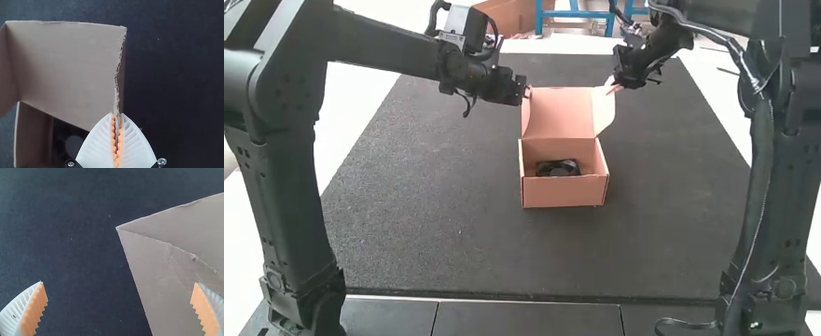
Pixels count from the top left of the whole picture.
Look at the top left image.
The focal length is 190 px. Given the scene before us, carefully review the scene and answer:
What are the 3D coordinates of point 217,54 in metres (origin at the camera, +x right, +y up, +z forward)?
(0.158, 0.051, 0.252)

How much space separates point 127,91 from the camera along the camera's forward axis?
11.64 inches

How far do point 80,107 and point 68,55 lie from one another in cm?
5.6

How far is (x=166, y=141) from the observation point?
270 millimetres

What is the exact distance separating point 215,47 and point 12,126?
440 millimetres

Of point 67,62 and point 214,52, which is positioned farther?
point 214,52

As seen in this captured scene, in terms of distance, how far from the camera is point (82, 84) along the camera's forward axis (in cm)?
18.3

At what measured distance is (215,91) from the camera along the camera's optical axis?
0.820ft

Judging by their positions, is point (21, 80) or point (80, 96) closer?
point (80, 96)

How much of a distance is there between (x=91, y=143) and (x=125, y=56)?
195mm

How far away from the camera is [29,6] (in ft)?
1.290

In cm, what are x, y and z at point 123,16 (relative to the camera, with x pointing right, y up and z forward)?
(1.5, 12.2, 30.8)

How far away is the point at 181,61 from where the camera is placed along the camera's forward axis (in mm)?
271

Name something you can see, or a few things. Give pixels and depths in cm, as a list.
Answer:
- fan (68,143): 32.4 cm

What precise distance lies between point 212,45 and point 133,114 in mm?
166

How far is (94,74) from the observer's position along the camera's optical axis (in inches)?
6.80

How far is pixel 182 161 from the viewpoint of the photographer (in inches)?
10.17

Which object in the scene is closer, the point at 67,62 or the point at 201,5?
the point at 67,62
